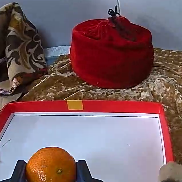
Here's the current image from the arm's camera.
Along the camera's viewing axis, the red-rimmed tray at pixel (x=164, y=132) is 22.1 cm out.
Of the surface at (x=138, y=110) and the mandarin at pixel (x=51, y=172), the one with the larger depth is the surface at (x=138, y=110).
The depth of the surface at (x=171, y=23) is 38.2 cm.
The distance of the mandarin at pixel (x=51, y=172) from the red-rimmed tray at pixel (x=164, y=132) is about 17.8 cm.
The distance from the camera to the surface at (x=98, y=22) is 37.4 cm.
Of the surface at (x=52, y=106) and the surface at (x=152, y=75), the shallower in depth is the surface at (x=52, y=106).
The distance from the surface at (x=48, y=75) to the surface at (x=171, y=23) is 32.0 cm.
From the lens, the surface at (x=23, y=34) is about 36.7 cm away.
